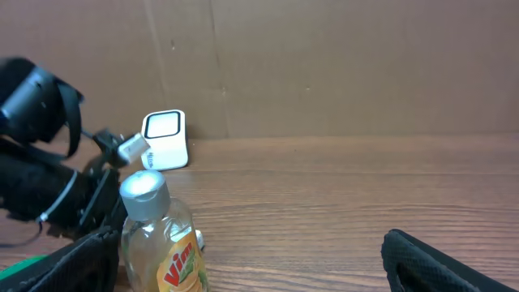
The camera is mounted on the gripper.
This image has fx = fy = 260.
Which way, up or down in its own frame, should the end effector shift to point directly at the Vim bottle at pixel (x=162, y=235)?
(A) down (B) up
(A)

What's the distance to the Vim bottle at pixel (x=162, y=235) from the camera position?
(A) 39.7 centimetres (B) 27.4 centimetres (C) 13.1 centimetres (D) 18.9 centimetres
(D)

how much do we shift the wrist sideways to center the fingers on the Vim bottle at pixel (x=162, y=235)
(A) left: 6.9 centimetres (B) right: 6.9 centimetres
(A)

